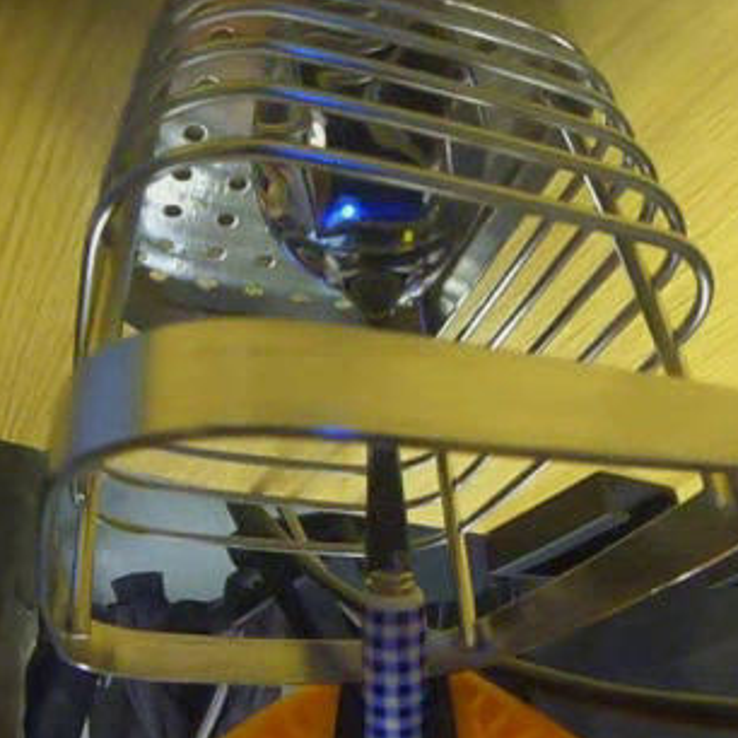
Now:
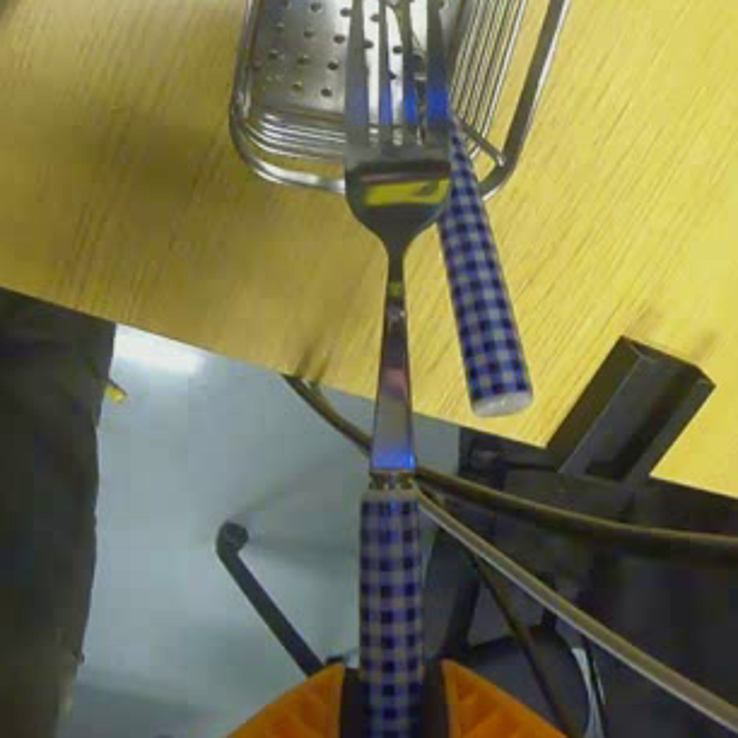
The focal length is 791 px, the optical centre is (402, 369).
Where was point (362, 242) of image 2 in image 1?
[301, 392]
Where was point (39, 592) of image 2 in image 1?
out of view
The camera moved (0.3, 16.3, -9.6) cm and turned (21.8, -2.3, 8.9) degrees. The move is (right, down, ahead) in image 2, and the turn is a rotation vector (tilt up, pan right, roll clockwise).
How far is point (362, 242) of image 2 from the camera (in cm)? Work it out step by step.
In image 1: (301, 392)
Lens distortion: too large to triangulate
Estimated depth: about 32.2 cm
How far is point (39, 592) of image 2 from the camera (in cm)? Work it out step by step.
In image 1: out of view, so can't triangulate
Estimated depth: about 41.9 cm
